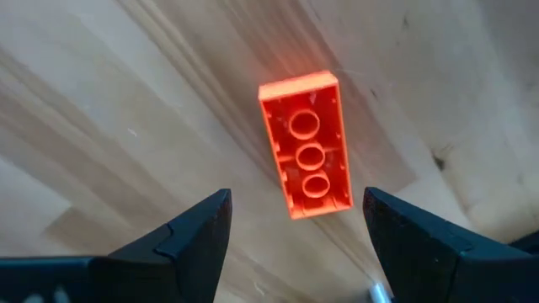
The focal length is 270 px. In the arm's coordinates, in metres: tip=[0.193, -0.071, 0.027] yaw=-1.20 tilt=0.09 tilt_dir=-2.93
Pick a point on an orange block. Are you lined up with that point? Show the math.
Orange block: at (318, 194)
Where the gripper would land: (297, 170)
Error right in the image ≈ 0.011 m
Error up in the image ≈ -0.013 m
Image right, in the arm's axes = (cos(yaw), sin(yaw)) = (cos(-1.20), sin(-1.20)) = (0.362, -0.932)
Image up, in the arm's axes = (-sin(yaw), cos(yaw)) = (0.932, 0.362)
Move = error right × image right + error up × image up = 0.011 × (0.362, -0.932) + (-0.013) × (0.932, 0.362) = (-0.008, -0.015) m
New position = tip + move = (0.193, -0.071) + (-0.008, -0.015) = (0.185, -0.086) m
Length of the move = √((-0.008)² + (-0.015)²) = 0.017 m
Lined up (within 0.02 m)? 0.017 < 0.02, so yes
